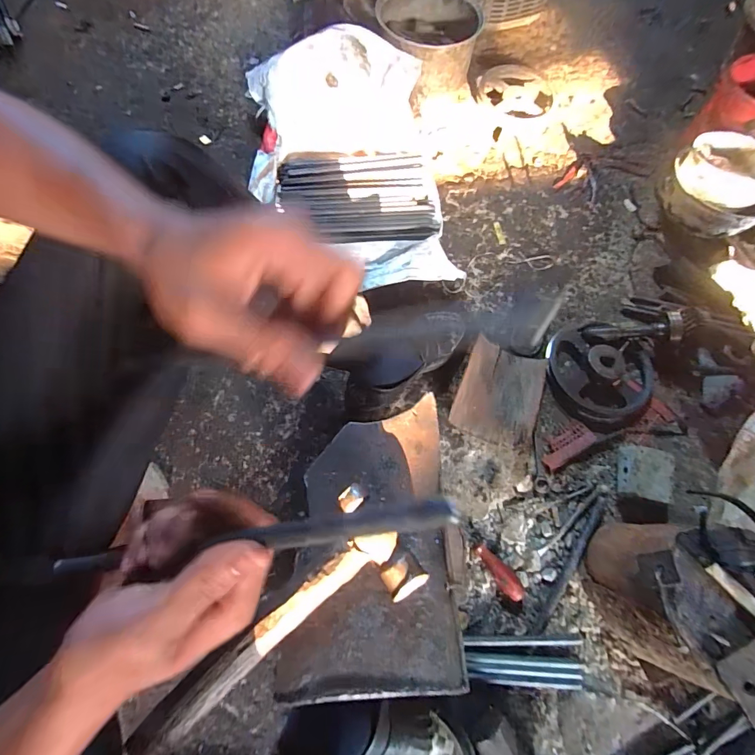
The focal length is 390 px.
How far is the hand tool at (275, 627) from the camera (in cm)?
35.1
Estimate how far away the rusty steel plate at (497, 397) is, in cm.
70.2
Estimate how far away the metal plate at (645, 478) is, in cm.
66.2
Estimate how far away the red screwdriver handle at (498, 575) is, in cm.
61.2
